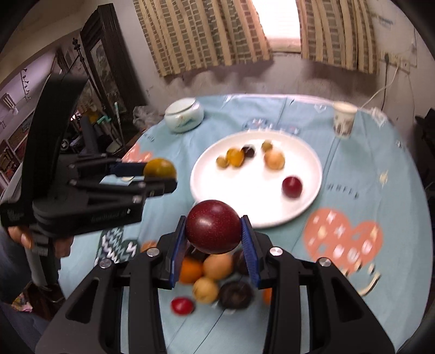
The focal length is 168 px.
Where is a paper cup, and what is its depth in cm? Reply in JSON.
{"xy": [344, 120], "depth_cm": 30.1}
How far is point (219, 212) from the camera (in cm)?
10.2
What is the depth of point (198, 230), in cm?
9.9
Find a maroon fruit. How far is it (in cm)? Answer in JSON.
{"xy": [213, 230], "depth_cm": 9.5}
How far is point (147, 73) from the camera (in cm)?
125.4
